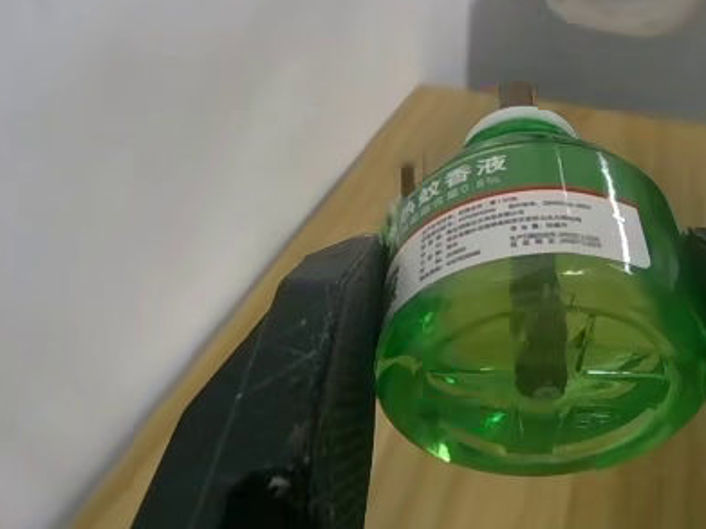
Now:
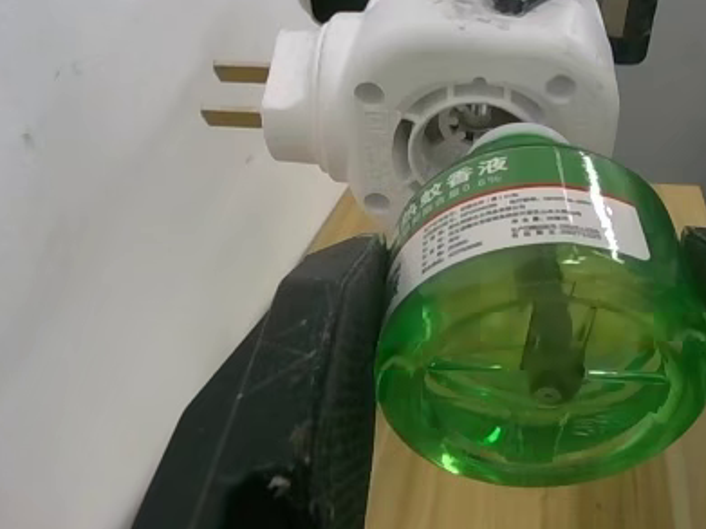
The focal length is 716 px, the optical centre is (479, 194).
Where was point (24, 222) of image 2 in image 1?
[91, 52]
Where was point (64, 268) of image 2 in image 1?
[126, 106]
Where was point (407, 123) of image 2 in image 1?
moved
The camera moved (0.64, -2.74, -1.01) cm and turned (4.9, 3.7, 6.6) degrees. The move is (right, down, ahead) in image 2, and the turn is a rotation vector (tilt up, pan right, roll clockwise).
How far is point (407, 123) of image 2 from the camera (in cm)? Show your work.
In image 1: it moved, so can't triangulate
Depth: about 13.5 cm
